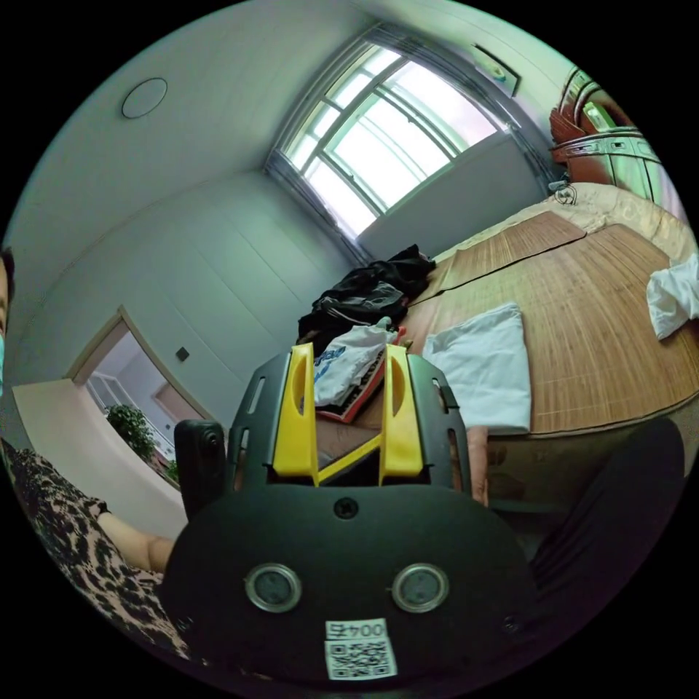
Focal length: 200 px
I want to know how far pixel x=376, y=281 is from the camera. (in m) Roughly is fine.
1.19
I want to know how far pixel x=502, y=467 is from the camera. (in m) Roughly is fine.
0.26
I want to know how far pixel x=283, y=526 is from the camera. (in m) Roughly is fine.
0.04
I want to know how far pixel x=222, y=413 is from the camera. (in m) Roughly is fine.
1.64
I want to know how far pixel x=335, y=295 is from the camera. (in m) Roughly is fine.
1.29
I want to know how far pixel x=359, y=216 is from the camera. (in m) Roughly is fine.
2.49
